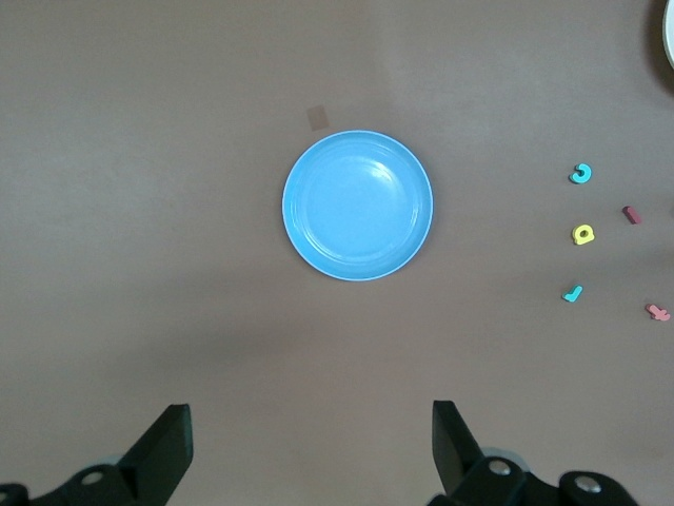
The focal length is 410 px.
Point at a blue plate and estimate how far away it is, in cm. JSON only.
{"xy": [356, 194], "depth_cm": 55.1}
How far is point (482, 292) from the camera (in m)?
0.578
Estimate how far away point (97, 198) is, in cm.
56.3
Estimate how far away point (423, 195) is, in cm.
54.0
